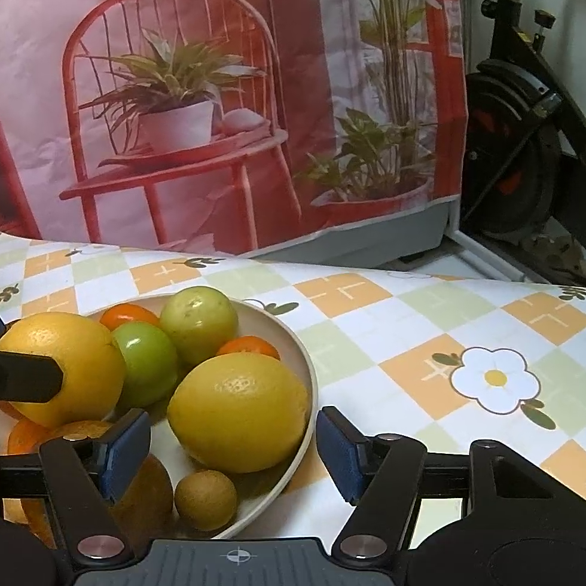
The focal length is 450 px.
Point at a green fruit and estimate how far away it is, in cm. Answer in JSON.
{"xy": [149, 351], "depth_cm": 23.4}
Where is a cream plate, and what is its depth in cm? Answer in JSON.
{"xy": [275, 332], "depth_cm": 25.7}
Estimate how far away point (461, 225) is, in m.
1.157
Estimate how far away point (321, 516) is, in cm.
18.2
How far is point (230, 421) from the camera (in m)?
0.180
